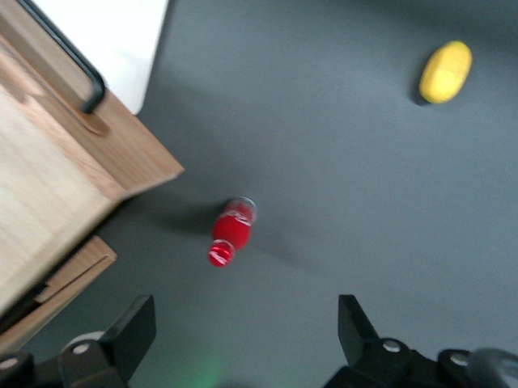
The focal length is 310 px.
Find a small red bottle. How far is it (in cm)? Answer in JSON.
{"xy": [232, 226], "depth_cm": 42.4}
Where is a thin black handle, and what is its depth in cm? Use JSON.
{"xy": [42, 19], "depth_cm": 24.2}
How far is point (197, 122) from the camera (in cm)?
51.9
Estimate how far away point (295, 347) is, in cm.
62.0
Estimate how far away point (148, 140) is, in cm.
33.6
